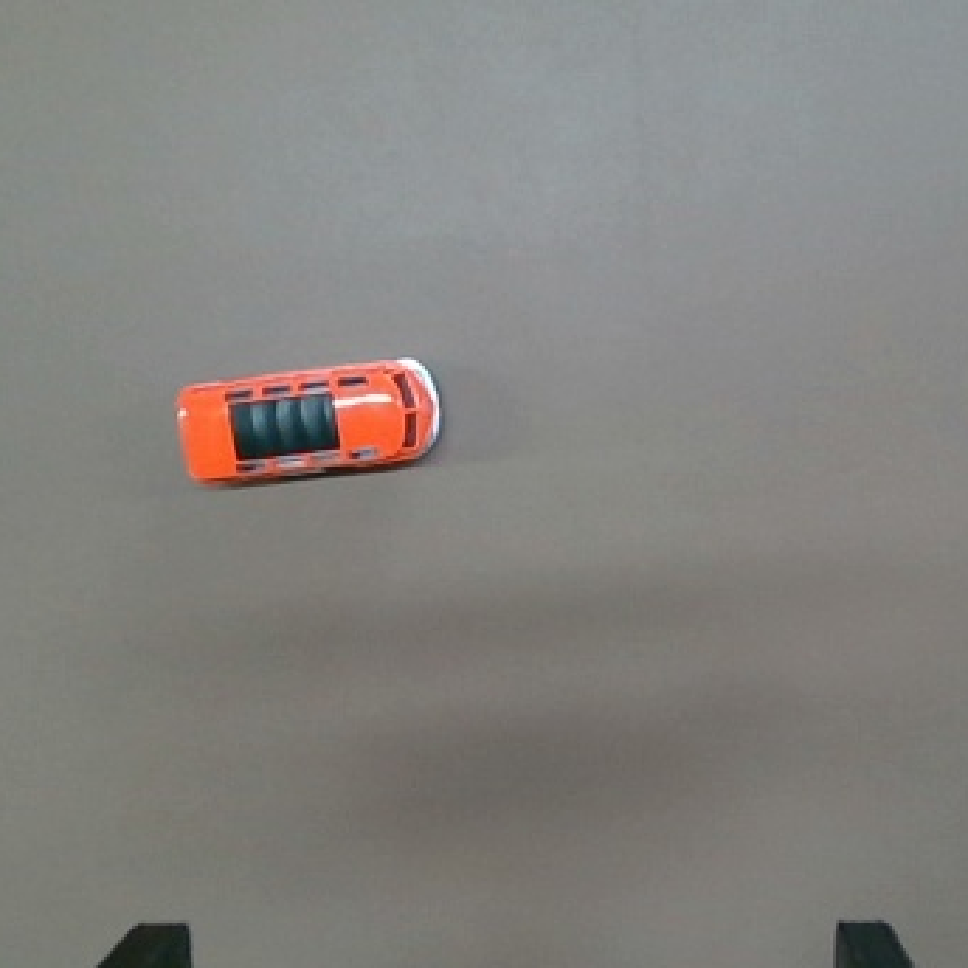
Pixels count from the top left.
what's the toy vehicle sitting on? a plain grey surface
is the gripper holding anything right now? no, nothing
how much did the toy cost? i can't tell its price from a photo.
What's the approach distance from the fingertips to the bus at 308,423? 0.365 metres.
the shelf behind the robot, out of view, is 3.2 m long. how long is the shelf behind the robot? the shelf is 3.2 m long.
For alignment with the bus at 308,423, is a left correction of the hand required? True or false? True.
